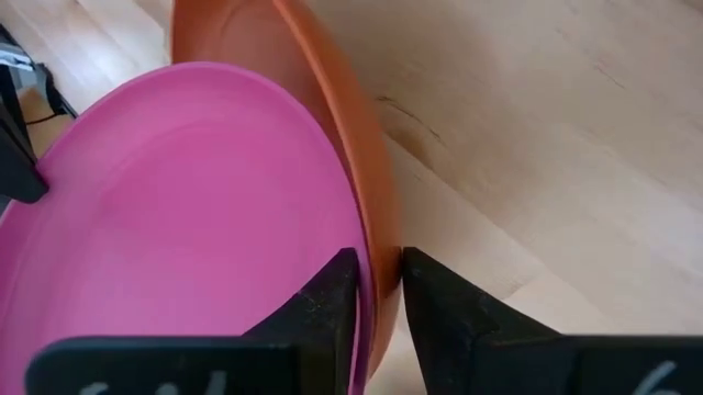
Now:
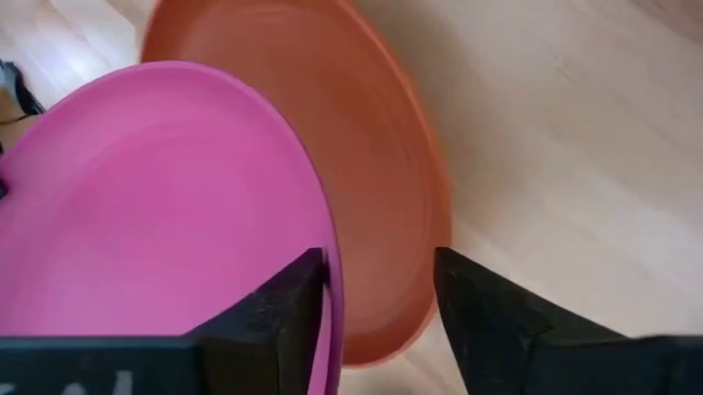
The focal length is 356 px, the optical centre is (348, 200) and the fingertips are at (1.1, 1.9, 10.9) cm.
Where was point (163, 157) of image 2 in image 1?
[196, 157]
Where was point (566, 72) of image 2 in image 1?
[603, 69]
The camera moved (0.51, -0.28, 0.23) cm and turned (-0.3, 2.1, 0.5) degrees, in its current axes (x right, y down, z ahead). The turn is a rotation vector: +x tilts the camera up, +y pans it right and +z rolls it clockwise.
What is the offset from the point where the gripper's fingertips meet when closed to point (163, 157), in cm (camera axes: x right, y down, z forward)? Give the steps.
In image 1: (196, 157)
Lens distortion: small
Without the rotation = (196, 157) rotated by (0.3, -2.1, -0.5) degrees = (180, 156)
Shift in x = 180 − 163 = 17 px
Pixels from centre = 180 − 348 = -168 px
Depth = (focal length × move right − pixels from centre × move ahead) / shift = (356 × 0.51 − (-168) × 0.23) / 17 = (181.56 − (-38.64)) / 17 = 220.2 / 17 = 13.0 cm
Right of the camera = (x − centre x) × depth / focal length = (163 − 348) × 13.0 / 356 = -6.8 cm
Down from the camera = (y − centre y) × depth / focal length = (157 − 200) × 13.0 / 356 = -1.6 cm
Offset = (right, down, depth) − fingertips = (-6.8, -1.6, 13.0) − (1.1, 1.9, 10.9) = (-7.9, -3.5, 2.1) cm
Between the fingers? no
